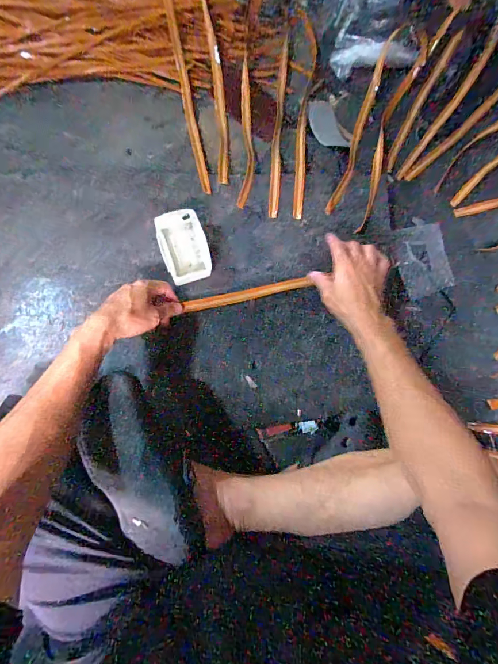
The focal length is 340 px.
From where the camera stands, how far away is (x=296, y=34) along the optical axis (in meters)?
0.656

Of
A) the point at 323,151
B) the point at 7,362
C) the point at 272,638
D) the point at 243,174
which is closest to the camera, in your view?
the point at 272,638

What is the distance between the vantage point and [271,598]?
0.400m

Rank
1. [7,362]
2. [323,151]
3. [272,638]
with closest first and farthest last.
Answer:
[272,638] < [7,362] < [323,151]

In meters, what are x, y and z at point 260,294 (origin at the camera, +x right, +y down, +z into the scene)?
(0.018, -0.061, 0.567)

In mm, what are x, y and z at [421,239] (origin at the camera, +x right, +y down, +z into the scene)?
(318, -171, 633)

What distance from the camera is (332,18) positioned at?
63.4cm

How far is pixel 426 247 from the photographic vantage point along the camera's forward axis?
2.090 ft

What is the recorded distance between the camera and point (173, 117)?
62.1 cm

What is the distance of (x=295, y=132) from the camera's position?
2.087ft

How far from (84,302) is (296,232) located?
0.360m

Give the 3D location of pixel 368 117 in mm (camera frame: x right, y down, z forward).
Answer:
(226, -405, 649)

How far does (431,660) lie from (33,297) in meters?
0.641

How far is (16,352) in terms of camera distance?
1.693 feet

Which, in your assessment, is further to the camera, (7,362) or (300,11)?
(300,11)

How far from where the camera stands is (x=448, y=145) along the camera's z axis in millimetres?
675

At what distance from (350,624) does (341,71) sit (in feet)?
2.803

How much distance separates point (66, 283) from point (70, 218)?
0.109m

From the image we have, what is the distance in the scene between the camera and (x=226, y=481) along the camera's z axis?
18.80 inches

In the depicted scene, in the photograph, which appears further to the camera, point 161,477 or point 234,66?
point 234,66

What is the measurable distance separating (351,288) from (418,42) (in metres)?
0.515

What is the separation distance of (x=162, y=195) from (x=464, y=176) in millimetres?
583

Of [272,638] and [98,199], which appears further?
[98,199]
